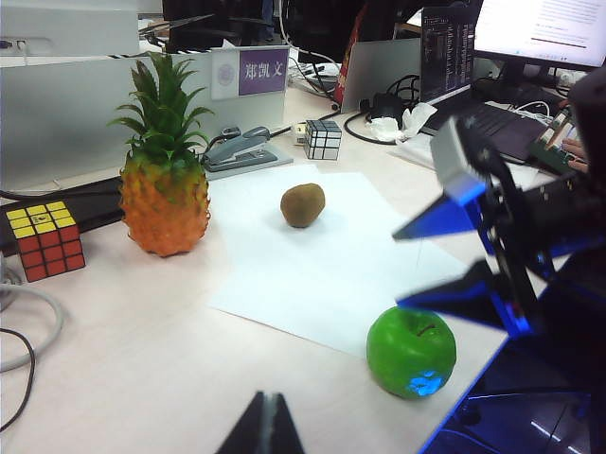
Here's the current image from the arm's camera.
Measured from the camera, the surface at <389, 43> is 107.0cm away.
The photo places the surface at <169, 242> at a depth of 50.4cm.
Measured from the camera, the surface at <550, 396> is 124.8cm away.
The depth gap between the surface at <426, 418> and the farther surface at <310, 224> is 23.9cm.
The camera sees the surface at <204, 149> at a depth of 78.1cm.
